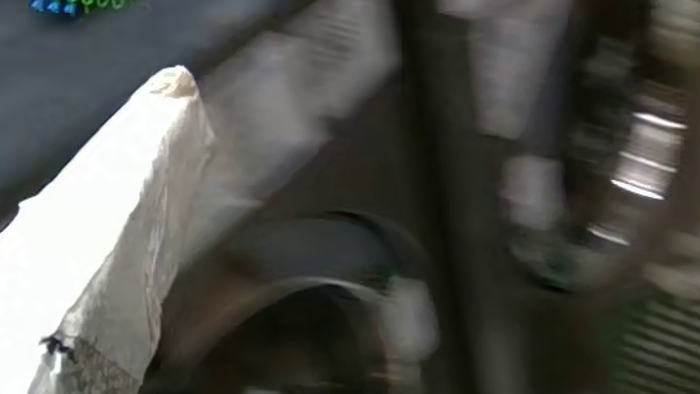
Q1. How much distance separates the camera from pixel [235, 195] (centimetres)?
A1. ~65.4 cm.

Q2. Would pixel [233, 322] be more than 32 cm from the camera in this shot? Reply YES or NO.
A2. YES.

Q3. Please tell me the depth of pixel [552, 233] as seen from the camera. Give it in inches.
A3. ~41.7 in.

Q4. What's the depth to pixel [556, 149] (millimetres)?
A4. ~1004 mm.

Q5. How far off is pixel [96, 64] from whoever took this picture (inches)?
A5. ~20.8 in.

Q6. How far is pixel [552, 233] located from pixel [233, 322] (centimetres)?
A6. ~50.6 cm.

